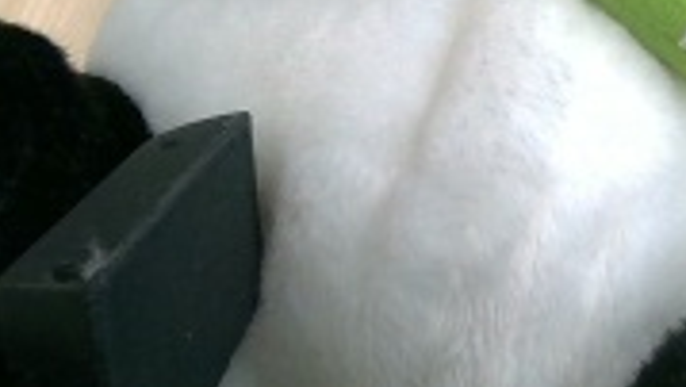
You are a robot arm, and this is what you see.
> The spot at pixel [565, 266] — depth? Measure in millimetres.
84 millimetres
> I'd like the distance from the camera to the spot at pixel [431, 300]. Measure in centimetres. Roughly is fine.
9 centimetres
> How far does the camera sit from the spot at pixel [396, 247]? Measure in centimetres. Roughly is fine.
9 centimetres
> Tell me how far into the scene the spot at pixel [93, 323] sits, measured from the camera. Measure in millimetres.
68 millimetres
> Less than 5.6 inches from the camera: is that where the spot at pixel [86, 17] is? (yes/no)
no
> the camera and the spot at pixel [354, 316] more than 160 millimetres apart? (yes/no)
no
